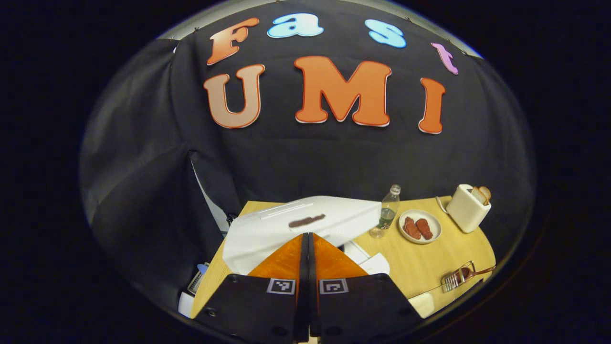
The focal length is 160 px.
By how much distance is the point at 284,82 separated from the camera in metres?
0.464

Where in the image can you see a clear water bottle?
(388, 210)

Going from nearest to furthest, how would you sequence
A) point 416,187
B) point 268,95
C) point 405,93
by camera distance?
point 405,93, point 268,95, point 416,187

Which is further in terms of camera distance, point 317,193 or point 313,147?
point 317,193

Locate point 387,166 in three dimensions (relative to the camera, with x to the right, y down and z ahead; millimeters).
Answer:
(324, -34, 553)

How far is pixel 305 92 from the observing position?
471 mm

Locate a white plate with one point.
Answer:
(420,226)

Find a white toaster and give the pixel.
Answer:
(466,208)

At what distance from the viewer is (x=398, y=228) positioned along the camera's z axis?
1.598 feet

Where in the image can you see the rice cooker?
(268,239)

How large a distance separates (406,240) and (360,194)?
310mm

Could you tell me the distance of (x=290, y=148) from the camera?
0.594 m

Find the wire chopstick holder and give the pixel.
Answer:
(455, 276)

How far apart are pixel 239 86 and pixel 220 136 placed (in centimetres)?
29.4

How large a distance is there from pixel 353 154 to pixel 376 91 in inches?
11.19

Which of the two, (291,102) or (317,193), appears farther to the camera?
(317,193)

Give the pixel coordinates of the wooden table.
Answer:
(429, 267)

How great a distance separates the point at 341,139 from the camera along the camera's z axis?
0.543 metres

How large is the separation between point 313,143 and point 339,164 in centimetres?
13.8

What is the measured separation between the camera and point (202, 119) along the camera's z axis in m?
0.613

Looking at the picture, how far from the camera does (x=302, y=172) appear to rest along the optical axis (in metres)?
0.636

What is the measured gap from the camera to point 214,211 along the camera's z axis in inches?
36.13

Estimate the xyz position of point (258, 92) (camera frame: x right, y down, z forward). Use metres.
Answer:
(-0.188, -0.358, 0.495)
